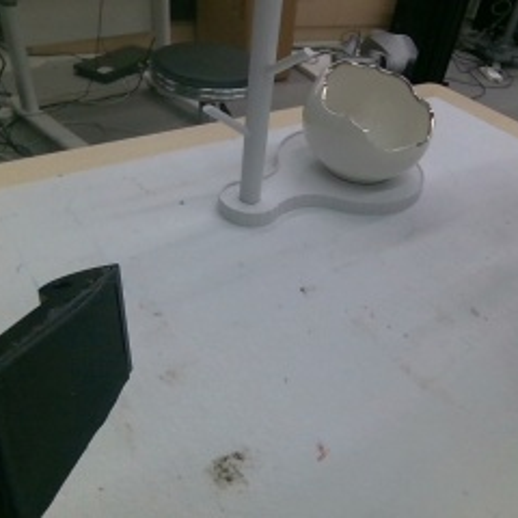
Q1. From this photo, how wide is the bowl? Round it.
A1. 13cm

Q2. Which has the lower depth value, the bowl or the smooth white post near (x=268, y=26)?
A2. The smooth white post

